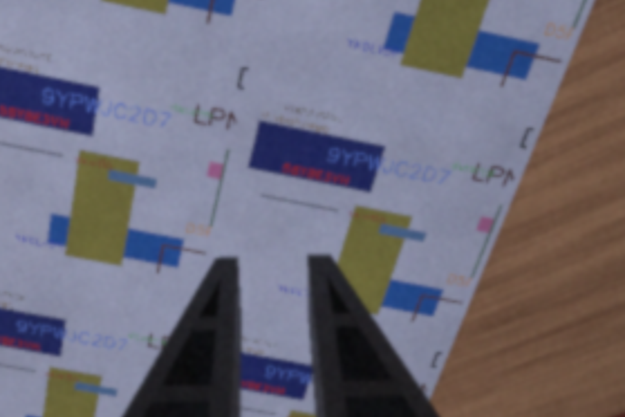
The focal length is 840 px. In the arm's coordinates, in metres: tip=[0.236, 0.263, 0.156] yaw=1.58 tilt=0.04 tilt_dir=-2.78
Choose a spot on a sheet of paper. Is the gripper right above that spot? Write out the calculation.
Sheet of paper: pixel (202, 54)
Spot straight below the gripper: (272, 67)
Gap right in the image ≈ -0.021 m
Gap up in the image ≈ 0.004 m
Image right, in the arm's axes = (cos(yaw), sin(yaw)) = (cos(1.58), sin(1.58)) = (-0.009, 1.000)
Image up, in the arm's axes = (-sin(yaw), cos(yaw)) = (-1.000, -0.009)
Move = gap right × image right + gap up × image up = -0.021 × (-0.009, 1.000) + 0.004 × (-1.000, -0.009) = (-0.004, -0.021) m
Goal = tip + move = (0.236, 0.263) + (-0.004, -0.021) = (0.232, 0.242) m
Length of the move = √((-0.004)² + (-0.021)²) = 0.021 m
Lined up (within 0.02 m)? 0.021 ≥ 0.02, so no
